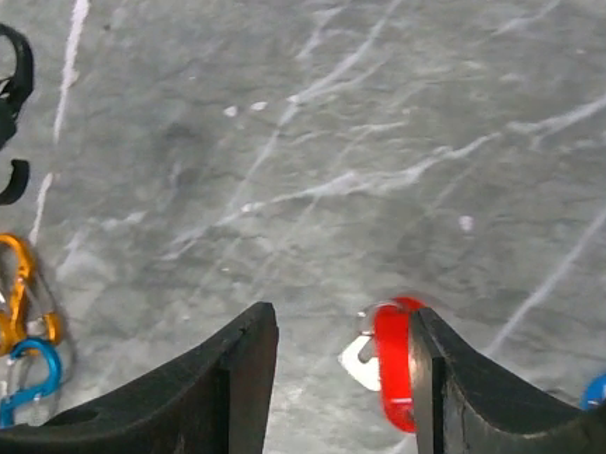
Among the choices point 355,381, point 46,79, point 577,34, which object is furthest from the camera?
point 46,79

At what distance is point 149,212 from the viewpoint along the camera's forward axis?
0.715ft

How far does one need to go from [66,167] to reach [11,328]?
0.224 feet

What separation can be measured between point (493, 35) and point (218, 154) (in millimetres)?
105

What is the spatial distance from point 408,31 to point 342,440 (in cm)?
14.7

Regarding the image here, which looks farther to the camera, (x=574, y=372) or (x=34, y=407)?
(x=34, y=407)

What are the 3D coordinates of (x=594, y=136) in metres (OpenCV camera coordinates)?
(0.094, -0.029, 0.170)

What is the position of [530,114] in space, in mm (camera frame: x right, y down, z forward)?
(75, -37, 175)

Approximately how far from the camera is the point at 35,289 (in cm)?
23.4

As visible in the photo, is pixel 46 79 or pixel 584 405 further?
pixel 46 79

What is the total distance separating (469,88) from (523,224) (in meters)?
0.049

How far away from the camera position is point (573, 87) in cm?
17.1

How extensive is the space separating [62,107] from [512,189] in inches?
6.82

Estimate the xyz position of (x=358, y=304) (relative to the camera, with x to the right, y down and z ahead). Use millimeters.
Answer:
(20, 28, 195)

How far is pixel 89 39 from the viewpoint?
222mm

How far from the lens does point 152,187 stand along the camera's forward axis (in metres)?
0.217

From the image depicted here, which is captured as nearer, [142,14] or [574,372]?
[574,372]

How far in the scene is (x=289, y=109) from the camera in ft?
0.654

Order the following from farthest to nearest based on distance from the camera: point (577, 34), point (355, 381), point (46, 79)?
point (46, 79), point (355, 381), point (577, 34)

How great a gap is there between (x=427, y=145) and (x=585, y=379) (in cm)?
9.5

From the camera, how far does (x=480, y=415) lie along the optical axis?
67 mm

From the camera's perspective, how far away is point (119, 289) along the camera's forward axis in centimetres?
22.3

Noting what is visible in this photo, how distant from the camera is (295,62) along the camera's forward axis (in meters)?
0.198
